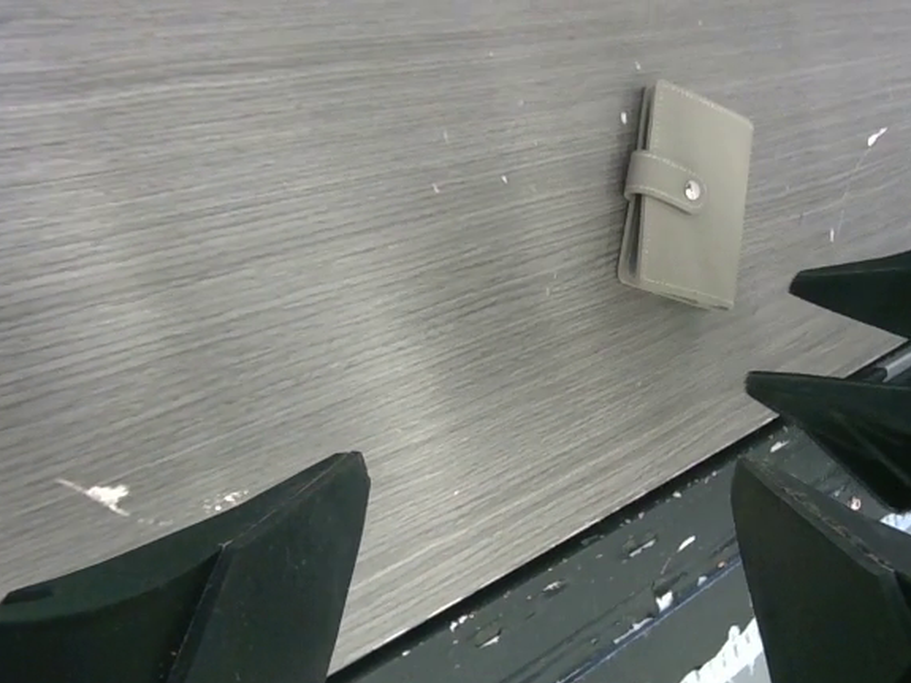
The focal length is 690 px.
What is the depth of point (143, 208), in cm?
22.7
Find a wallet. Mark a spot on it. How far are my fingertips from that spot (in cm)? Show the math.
Where the fingertips would meet: at (544, 467), depth ≈ 14.9 cm
Wallet: at (686, 175), depth ≈ 34.1 cm
Forward = object depth - fingertip depth = 34.1 - 14.9 = 19.2 cm
Right of the fingertips ≈ 6.7 cm
Down from the fingertips ≈ -12.2 cm
Distance = √(forward² + right² + down²) = √(19.2² + 6.7² + (-12.2)²) = 23.7 cm
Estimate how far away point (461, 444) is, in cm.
30.1
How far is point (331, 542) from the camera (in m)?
0.13
